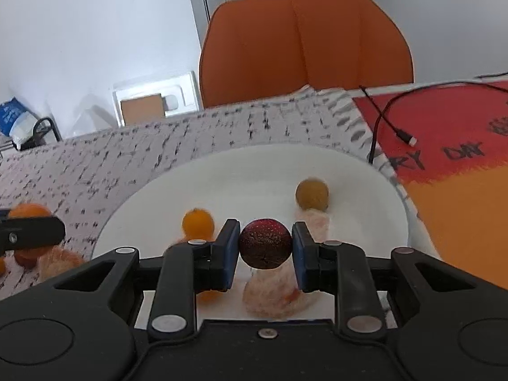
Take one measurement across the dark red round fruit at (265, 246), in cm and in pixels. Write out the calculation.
Actual span: about 2.0 cm
Opposite edges: (265, 218), (265, 269)
Span in the image = 269 - 218 = 51 px
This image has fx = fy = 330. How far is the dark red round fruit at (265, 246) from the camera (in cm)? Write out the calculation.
Distance from the camera = focal length * actual span / span in the image = 330 * 2.0 / 51 = 12.9 cm
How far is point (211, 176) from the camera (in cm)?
28.4
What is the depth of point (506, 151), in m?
0.293
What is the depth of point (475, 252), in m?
0.196
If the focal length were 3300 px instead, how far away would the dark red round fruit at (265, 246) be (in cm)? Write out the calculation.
Distance from the camera = focal length * actual span / span in the image = 3300 * 2.0 / 51 = 129.4 cm
